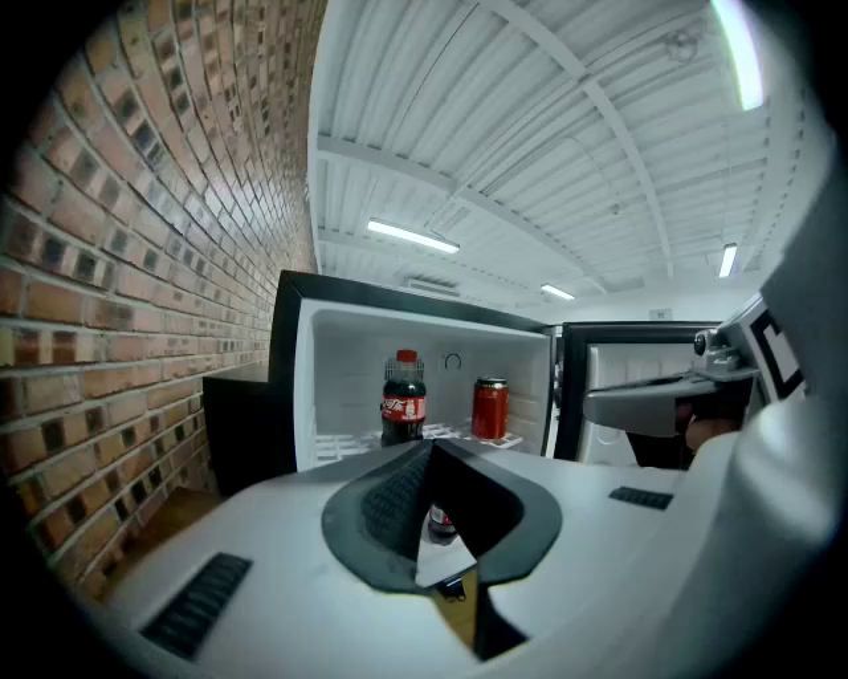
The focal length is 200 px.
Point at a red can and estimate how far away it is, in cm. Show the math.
Position in the image: (490, 407)
Edges: (473, 409), (508, 409)
Apparent size = 508 − 473 = 35 px
Physical size ≈ 6.3 cm
Distance from the camera = focal length × physical size ÷ apparent size = 200 × 6.3 ÷ 35 = 36.0 cm
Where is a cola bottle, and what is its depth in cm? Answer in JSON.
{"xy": [403, 399], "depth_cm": 24.7}
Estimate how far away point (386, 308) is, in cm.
18.4
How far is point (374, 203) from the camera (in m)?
2.03
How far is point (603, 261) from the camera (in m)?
2.63
